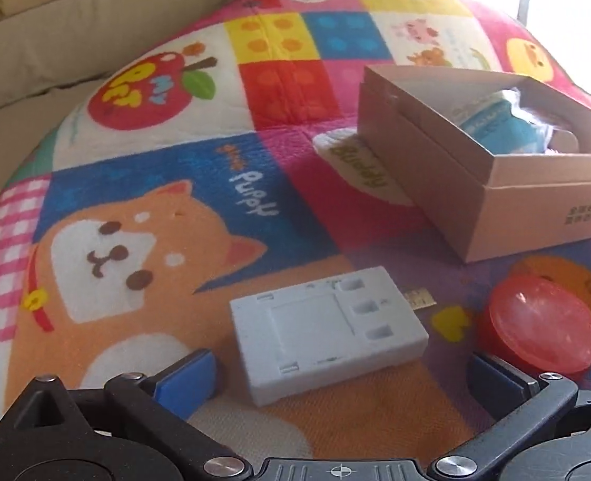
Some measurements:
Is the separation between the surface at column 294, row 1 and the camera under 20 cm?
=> No
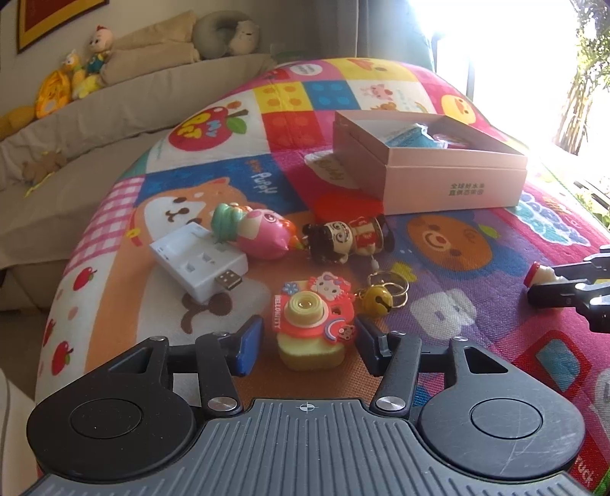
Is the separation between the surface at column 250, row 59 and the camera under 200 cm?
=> Yes
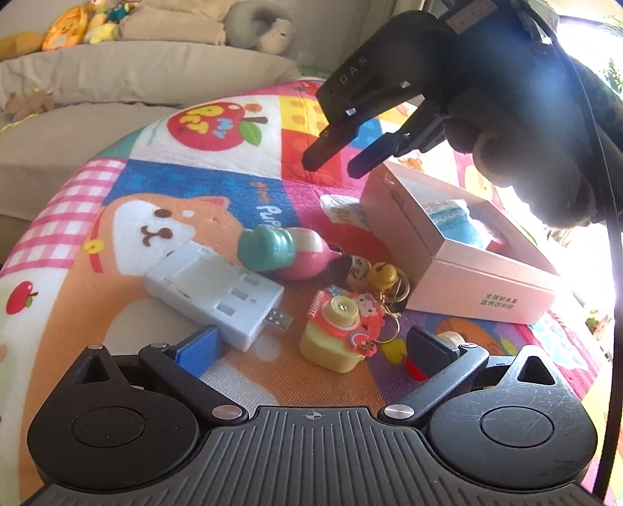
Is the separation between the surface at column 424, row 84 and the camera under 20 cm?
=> Yes
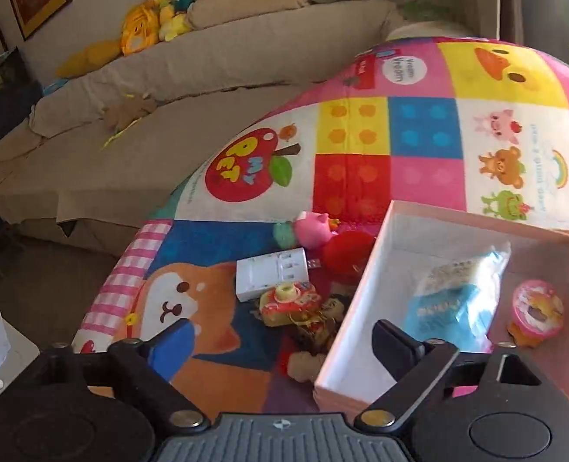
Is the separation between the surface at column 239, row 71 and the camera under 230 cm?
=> Yes
